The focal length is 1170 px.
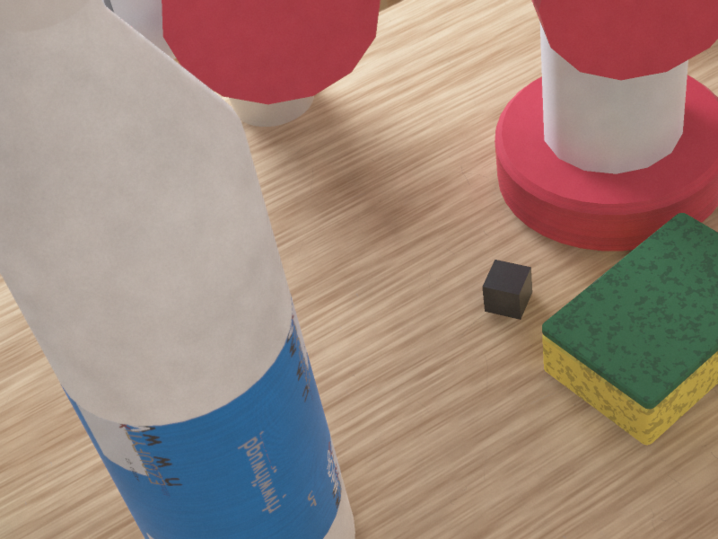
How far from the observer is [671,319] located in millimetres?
543

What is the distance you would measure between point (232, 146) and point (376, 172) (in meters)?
0.339

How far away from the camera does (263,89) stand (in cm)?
54.3

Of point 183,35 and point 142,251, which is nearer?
point 142,251

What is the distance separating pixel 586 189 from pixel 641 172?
0.100ft

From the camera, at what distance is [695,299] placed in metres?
0.549

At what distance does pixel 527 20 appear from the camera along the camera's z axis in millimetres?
770

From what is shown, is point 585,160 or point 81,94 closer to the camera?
point 81,94

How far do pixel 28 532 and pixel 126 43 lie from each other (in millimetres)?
309

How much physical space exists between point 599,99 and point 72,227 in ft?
1.070

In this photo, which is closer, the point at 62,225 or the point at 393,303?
the point at 62,225

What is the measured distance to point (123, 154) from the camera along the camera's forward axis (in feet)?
1.079

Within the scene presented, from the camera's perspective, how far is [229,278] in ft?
1.195

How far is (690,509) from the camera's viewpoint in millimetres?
515

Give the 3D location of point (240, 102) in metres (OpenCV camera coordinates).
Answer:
(-0.073, -0.103, 0.724)

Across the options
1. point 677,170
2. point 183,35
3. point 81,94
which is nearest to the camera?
point 81,94

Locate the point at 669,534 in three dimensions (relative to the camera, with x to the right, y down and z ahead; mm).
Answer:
(135, 115, 509)

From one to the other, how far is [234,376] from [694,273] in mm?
266

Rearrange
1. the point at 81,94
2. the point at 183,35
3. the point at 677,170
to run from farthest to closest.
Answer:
1. the point at 677,170
2. the point at 183,35
3. the point at 81,94

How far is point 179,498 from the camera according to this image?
42.7cm

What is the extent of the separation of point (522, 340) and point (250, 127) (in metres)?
0.243

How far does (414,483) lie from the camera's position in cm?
54.5

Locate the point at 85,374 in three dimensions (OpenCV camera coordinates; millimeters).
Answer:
(-88, 34, 379)
